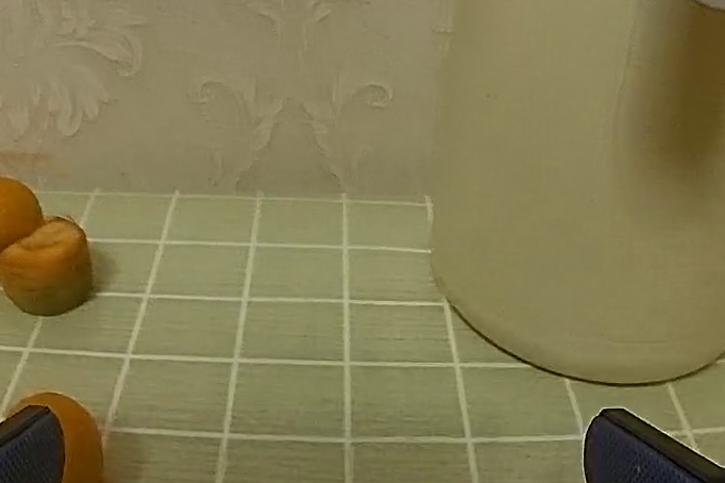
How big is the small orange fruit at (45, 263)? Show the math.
Physical size ≈ 3.2 cm
Endpoints: (25, 236), (77, 305)
Size in the image = √((77 − 25)² + (305 − 236)²) = 86 px
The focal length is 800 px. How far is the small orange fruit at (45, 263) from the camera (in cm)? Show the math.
Distance from the camera = focal length × physical size / size in the image = 800 × 3.2 / 86 = 29.8 cm
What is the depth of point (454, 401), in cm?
25.1
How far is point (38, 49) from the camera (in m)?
0.343
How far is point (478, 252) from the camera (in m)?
0.262
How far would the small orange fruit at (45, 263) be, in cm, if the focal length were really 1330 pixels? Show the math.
Distance from the camera = focal length × physical size / size in the image = 1330 × 3.2 / 86 = 49.5 cm
